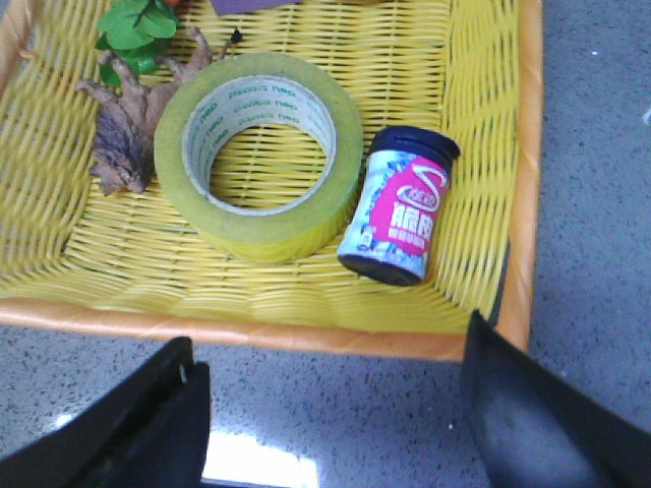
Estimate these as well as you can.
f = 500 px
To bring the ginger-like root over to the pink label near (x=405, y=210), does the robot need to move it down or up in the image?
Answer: down
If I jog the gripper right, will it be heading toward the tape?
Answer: No.
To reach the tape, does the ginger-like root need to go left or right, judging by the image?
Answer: right
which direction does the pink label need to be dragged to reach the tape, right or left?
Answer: left
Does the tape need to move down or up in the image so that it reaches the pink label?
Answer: down
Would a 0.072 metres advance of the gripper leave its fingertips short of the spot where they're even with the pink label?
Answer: Yes.
